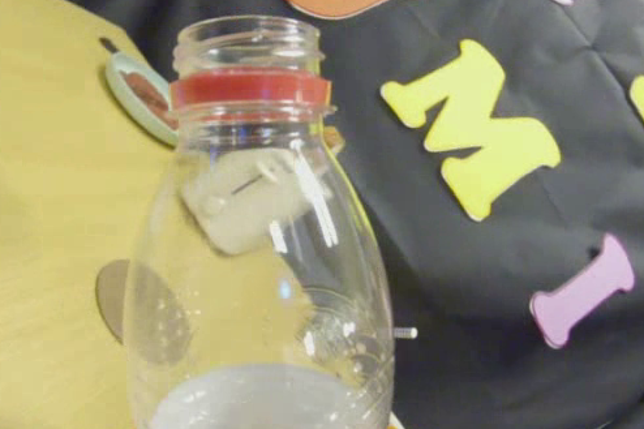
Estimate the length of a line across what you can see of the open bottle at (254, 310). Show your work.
True size ~ 6.1 cm
Edge pixels: (123, 327), (388, 293)
Size in pixels = sqrt((388 - 123)**2 + (327 - 293)**2) = 267 px
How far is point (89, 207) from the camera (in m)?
0.378
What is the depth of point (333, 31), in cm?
76.5
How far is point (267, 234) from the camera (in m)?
0.083
